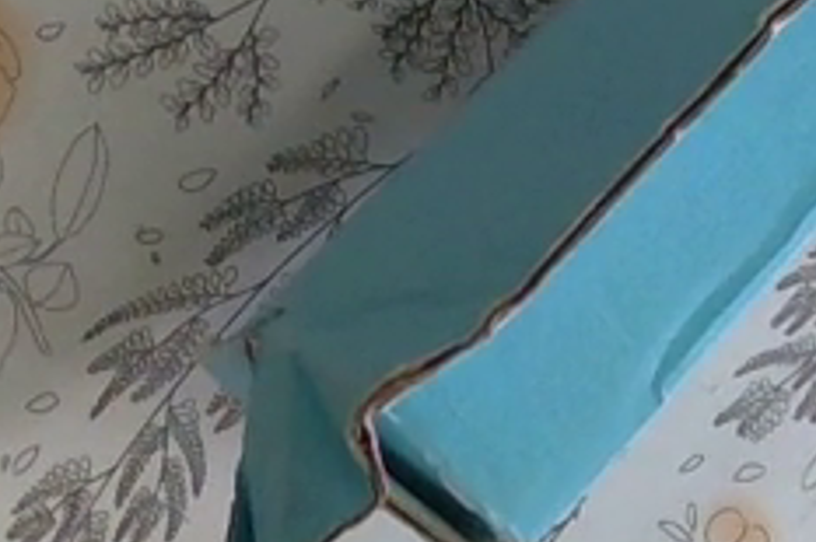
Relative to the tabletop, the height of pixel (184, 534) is 0 mm.
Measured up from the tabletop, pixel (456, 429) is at 144 mm.
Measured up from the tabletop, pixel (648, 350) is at 142 mm.
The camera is 249 mm above the tabletop.
